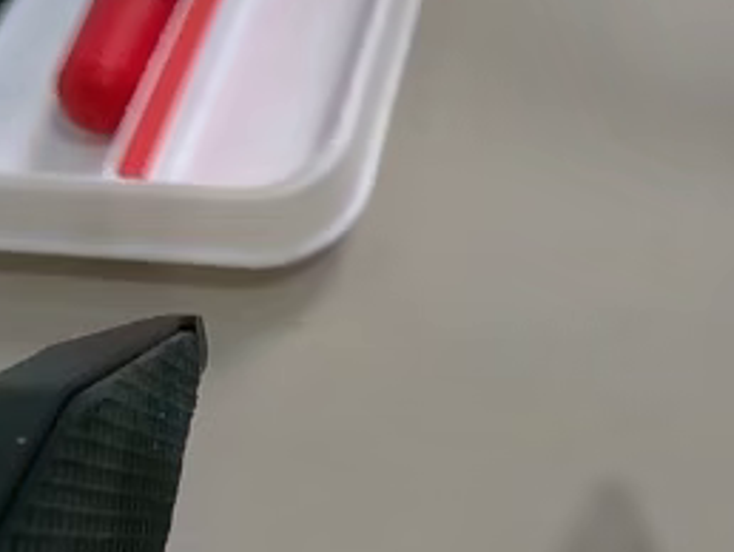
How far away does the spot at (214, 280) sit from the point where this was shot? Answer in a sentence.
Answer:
Relative to the camera, the spot at (214, 280) sits at a depth of 186 mm.
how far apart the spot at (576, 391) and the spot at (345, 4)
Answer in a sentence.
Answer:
Between the spot at (576, 391) and the spot at (345, 4), the distance is 97 mm.
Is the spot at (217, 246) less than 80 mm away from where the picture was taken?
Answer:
No
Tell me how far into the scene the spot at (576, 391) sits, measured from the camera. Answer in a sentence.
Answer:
The estimated depth of the spot at (576, 391) from the camera is 162 mm.
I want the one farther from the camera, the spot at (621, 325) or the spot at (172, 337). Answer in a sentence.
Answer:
Seen from the camera, of the spot at (621, 325) and the spot at (172, 337) the further one is the spot at (621, 325).
